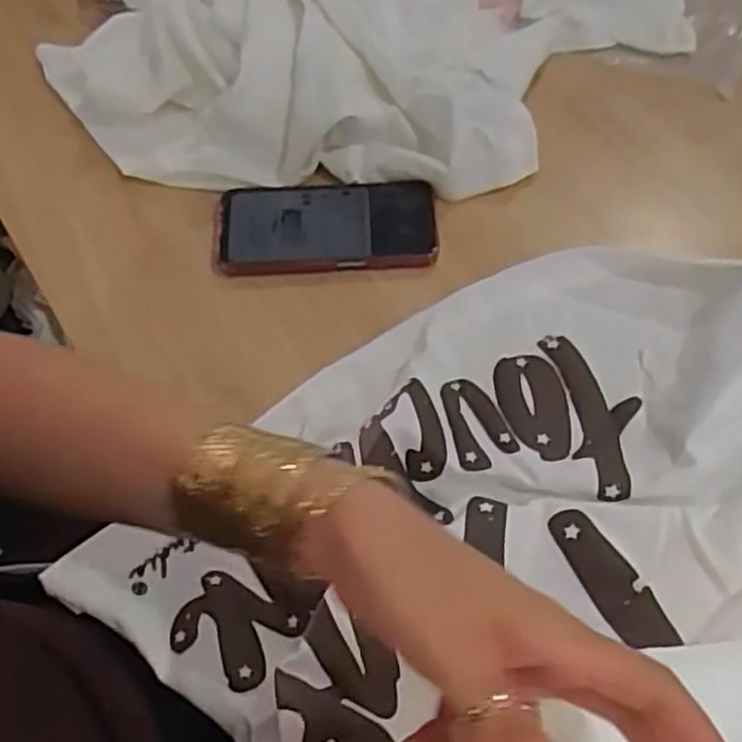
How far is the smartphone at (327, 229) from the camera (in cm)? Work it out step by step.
Edge pixels: (217, 234), (436, 224)
True span across the view ≈ 16.3 cm
Span in the image = √((436 − 217)² + (234 − 224)²) = 219 px
Focal length ≈ 760 px
Distance from the camera = focal length × true span ÷ span in the image = 760 × 16.3 ÷ 219 = 56.6 cm
